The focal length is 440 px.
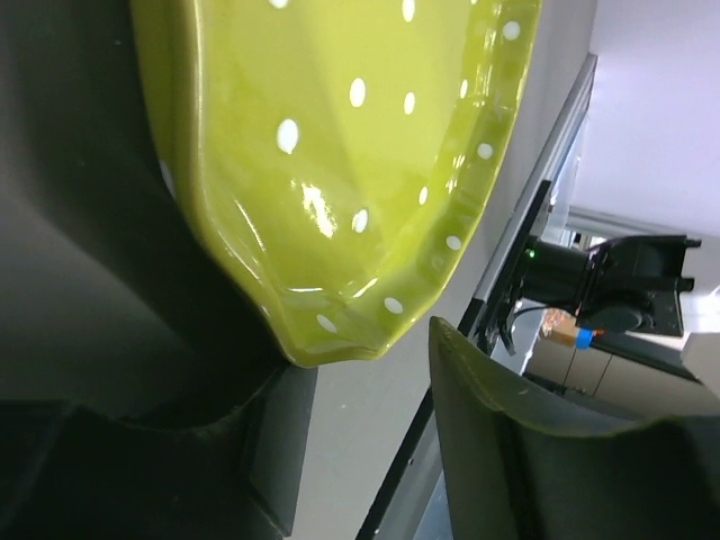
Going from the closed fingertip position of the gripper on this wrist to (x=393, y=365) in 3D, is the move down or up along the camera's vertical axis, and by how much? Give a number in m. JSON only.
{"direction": "down", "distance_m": 0.032}

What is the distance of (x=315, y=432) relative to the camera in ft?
0.59

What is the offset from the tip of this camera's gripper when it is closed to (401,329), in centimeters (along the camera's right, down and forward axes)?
(1.2, 0.2, 0.9)

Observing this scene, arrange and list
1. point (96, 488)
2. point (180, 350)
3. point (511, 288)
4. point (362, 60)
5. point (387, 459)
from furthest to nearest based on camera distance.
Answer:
point (511, 288) → point (387, 459) → point (362, 60) → point (180, 350) → point (96, 488)

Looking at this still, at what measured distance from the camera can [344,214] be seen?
141 mm

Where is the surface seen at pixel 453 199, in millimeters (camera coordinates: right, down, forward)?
(39, -32, 197)

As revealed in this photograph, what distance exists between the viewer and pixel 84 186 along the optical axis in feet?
0.24

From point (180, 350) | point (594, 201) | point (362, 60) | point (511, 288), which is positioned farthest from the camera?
point (594, 201)

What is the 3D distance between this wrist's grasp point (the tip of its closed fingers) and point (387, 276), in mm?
30

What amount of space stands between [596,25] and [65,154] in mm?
617

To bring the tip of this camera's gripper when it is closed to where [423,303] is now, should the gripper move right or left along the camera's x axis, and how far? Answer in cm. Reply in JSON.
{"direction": "right", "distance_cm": 2.1}

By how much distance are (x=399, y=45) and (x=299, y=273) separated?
80 mm

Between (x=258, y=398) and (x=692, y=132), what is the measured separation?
68.9 cm

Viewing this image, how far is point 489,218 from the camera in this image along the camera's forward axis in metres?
0.33

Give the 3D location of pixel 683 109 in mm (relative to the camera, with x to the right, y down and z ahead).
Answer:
(404, -205, 552)

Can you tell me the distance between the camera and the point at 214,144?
91 mm

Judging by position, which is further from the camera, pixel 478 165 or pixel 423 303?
pixel 478 165

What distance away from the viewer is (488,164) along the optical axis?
20.0 cm

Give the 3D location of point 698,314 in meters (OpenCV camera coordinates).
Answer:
(0.272, 0.036, 0.355)

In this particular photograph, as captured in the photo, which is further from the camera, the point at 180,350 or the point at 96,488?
the point at 180,350

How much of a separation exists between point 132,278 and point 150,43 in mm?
43

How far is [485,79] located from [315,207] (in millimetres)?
120

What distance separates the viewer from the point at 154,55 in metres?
0.07

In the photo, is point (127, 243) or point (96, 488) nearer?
point (96, 488)

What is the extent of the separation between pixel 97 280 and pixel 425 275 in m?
0.12

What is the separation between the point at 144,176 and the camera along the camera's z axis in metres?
0.08

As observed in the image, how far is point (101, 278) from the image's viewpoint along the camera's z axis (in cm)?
8.0
